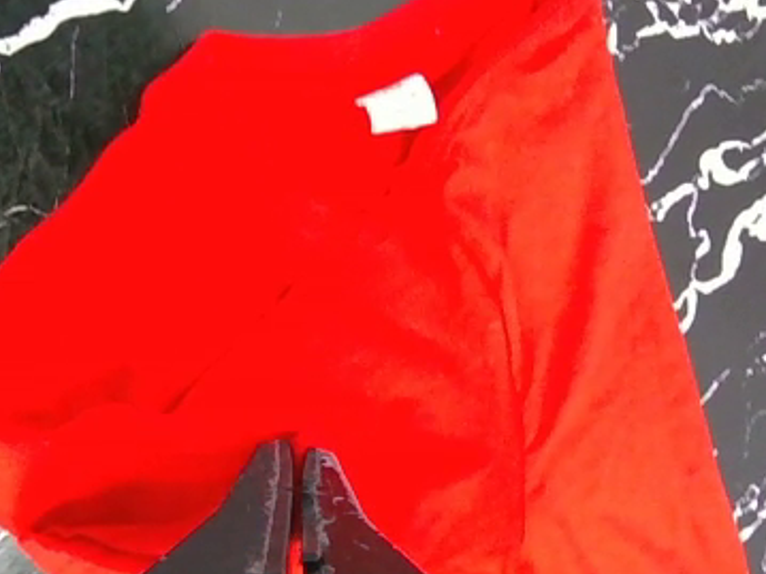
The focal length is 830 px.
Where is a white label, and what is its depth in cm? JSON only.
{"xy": [400, 107], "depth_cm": 31.0}
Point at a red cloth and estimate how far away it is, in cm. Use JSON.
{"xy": [432, 304], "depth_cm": 33.9}
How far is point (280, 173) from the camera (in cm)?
30.6
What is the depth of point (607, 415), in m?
0.394
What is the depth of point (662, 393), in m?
0.408
